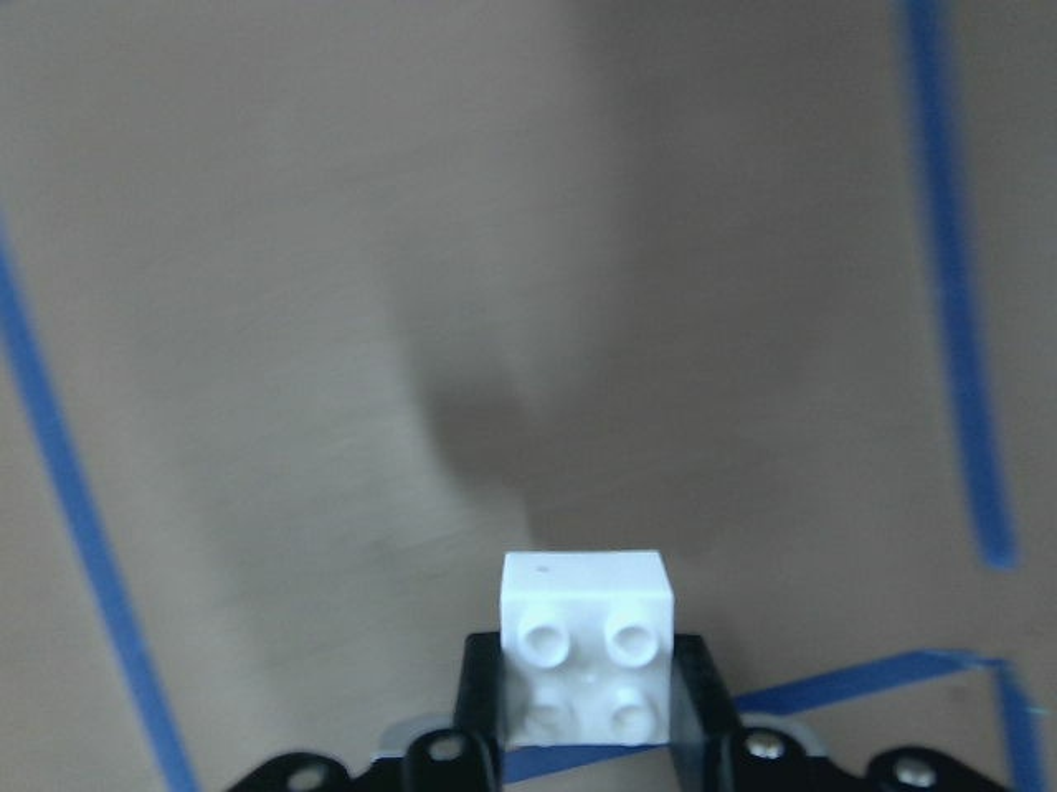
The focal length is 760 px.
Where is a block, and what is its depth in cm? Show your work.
Position in the image: (585, 617)
Opposite edges: (587, 553), (587, 743)
Span in the image = 743 - 553 = 190 px
Real span ≈ 3.6 cm
Distance from the camera = focal length * real span / span in the image = 760 * 3.6 / 190 = 14.4 cm
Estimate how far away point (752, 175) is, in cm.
20.6
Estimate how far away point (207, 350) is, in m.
0.219
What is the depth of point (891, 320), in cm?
21.0
